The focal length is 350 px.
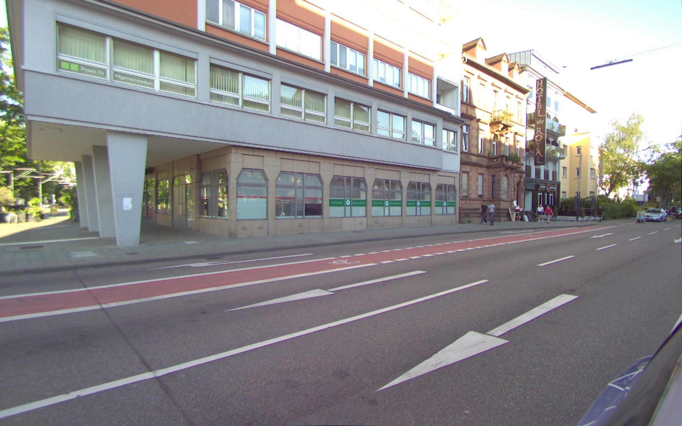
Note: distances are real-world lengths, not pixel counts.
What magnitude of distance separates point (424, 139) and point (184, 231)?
16.4 metres

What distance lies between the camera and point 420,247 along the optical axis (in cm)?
1335

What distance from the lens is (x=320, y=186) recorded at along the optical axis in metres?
18.9

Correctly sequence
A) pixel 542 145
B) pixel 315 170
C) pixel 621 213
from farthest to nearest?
pixel 621 213 > pixel 542 145 > pixel 315 170

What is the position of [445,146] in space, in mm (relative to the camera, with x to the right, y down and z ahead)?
(8588, -4745, 27642)

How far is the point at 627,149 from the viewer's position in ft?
161

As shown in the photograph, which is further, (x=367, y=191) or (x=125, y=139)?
(x=367, y=191)

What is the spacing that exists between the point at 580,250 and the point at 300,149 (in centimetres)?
1234

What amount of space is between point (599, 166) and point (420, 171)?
125 ft

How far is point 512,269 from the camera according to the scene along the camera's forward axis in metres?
8.49

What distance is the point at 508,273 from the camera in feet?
26.5

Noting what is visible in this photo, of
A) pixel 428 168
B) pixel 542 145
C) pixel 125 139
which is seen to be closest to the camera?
pixel 125 139

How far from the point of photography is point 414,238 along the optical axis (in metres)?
17.2

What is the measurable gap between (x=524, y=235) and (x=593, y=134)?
37364 mm

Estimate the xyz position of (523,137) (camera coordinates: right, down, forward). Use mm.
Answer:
(19272, -7029, 36302)

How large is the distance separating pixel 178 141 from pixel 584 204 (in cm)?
4559

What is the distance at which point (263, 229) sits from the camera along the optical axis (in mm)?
16662

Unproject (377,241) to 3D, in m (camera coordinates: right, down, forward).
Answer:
(1.84, 1.40, 15.90)

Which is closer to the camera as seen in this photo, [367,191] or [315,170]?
[315,170]

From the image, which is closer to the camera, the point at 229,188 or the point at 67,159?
the point at 229,188

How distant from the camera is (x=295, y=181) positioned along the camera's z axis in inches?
703

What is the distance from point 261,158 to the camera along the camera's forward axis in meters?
16.6

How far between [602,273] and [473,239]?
28.6 feet
